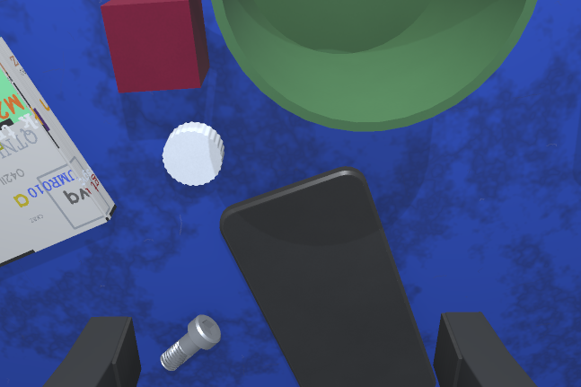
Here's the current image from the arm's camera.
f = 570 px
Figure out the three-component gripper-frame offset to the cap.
42 mm left; 1 mm up; 125 mm forward
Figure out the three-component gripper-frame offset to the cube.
49 mm left; 55 mm up; 105 mm forward
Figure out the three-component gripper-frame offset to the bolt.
51 mm left; 110 mm down; 121 mm forward
